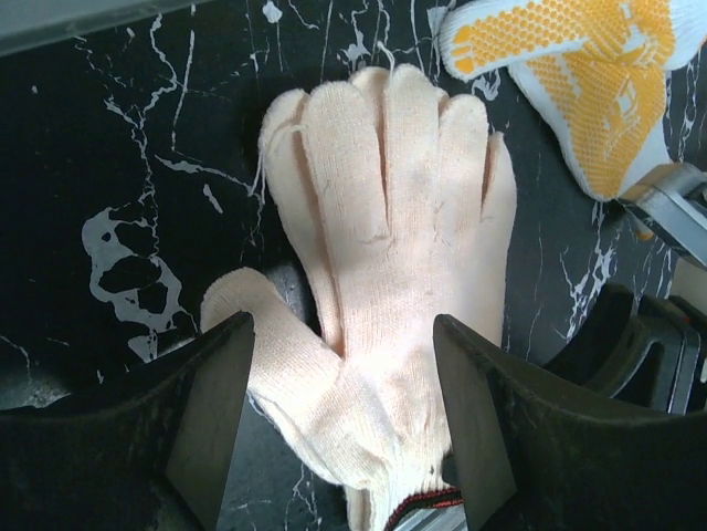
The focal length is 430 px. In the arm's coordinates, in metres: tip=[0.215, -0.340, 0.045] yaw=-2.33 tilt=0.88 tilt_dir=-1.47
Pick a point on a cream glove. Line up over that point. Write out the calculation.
Cream glove: pixel (381, 166)
Where the gripper would land: (294, 300)
Error right in the image ≈ 0.032 m
Error up in the image ≈ 0.051 m
Image right, in the arm's axes = (cos(yaw), sin(yaw)) = (cos(-2.33), sin(-2.33)) = (-0.688, -0.725)
Image up, in the arm's axes = (-sin(yaw), cos(yaw)) = (0.725, -0.688)
Move = error right × image right + error up × image up = 0.032 × (-0.688, -0.725) + 0.051 × (0.725, -0.688) = (0.015, -0.058) m
New position = tip + move = (0.215, -0.340) + (0.015, -0.058) = (0.230, -0.398) m
Length of the move = √(0.015² + (-0.058)²) = 0.060 m
Lined up before moving (within 0.02 m)? 0.060 ≥ 0.02, so no
